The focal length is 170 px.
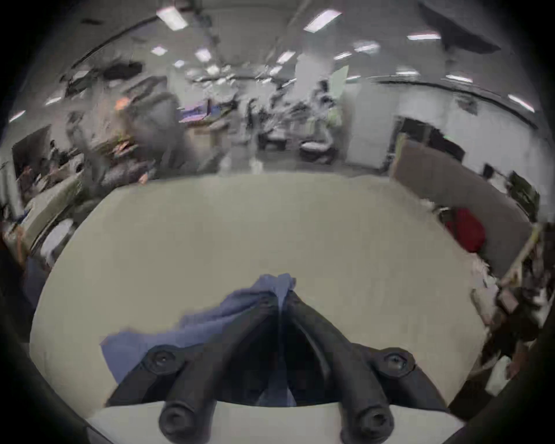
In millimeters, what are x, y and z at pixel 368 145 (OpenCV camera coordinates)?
(1798, -1527, 2754)

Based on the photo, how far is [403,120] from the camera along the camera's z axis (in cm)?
298.6

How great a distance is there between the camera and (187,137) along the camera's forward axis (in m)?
0.741

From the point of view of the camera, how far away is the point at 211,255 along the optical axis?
0.400 metres

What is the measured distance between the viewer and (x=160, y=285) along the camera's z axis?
0.304 metres

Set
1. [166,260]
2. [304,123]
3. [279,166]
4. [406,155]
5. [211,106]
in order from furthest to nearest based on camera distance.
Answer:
[304,123]
[279,166]
[211,106]
[406,155]
[166,260]

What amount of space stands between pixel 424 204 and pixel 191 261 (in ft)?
4.049

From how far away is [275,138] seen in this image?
128.83 inches

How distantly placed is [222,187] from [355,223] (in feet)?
1.910

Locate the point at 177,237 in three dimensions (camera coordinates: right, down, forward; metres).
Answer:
(-0.298, 0.046, 0.439)

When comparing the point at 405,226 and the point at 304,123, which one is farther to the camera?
the point at 304,123

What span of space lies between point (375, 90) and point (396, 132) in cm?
193.5

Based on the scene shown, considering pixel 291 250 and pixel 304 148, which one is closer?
pixel 291 250

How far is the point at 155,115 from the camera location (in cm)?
53.7

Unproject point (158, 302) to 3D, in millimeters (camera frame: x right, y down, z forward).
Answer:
(-257, 173, 270)

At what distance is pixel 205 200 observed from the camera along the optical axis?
613 mm

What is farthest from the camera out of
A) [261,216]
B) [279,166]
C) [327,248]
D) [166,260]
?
[279,166]

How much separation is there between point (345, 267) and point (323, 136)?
2965mm

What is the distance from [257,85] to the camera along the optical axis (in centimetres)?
519.9

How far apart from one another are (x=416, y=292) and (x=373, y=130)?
131.45 inches

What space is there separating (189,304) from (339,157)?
3650 mm

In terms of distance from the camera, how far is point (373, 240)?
1.614 ft

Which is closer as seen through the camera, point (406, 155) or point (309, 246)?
point (309, 246)
